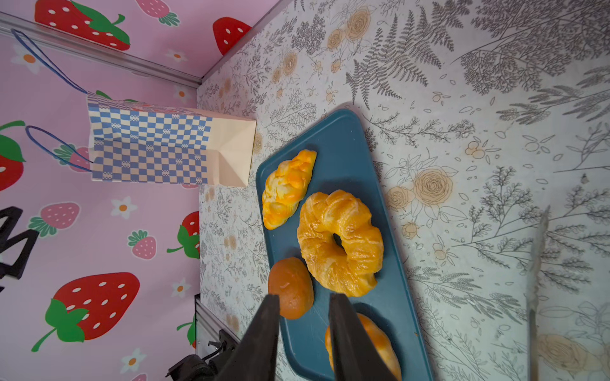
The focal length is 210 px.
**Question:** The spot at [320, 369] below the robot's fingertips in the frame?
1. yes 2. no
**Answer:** 1.

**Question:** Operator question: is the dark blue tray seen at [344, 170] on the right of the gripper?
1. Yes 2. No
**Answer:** 1.

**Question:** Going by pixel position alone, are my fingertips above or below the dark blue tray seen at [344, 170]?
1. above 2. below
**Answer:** 2.

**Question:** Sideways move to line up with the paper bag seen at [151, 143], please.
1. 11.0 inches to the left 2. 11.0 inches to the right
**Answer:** 1.

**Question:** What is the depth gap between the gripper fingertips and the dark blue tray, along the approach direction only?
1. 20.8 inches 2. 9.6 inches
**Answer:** 2.

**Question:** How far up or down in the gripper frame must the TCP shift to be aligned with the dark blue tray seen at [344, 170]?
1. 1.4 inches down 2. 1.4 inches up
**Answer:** 1.

